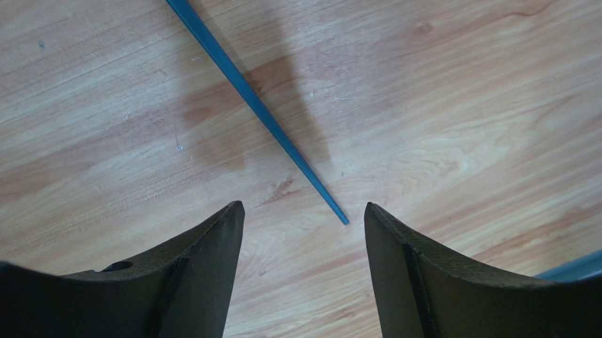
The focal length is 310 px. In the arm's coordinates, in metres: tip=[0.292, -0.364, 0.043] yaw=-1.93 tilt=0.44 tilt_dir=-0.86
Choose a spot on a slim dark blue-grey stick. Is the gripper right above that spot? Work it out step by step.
Slim dark blue-grey stick: at (197, 28)
Where the gripper would land: (292, 179)
Error right in the picture ≈ -0.040 m
Error up in the picture ≈ 0.080 m
Picture right, in the arm's axes = (cos(yaw), sin(yaw)) = (cos(-1.93), sin(-1.93)) = (-0.352, -0.936)
Picture up, in the arm's axes = (-sin(yaw), cos(yaw)) = (0.936, -0.352)
Move = error right × picture right + error up × picture up = -0.040 × (-0.352, -0.936) + 0.080 × (0.936, -0.352) = (0.089, 0.009) m
Target = tip + move = (0.292, -0.364) + (0.089, 0.009) = (0.381, -0.355) m
Length of the move = √(0.089² + 0.009²) = 0.089 m
Lined up (within 0.02 m)? 0.089 ≥ 0.02, so no
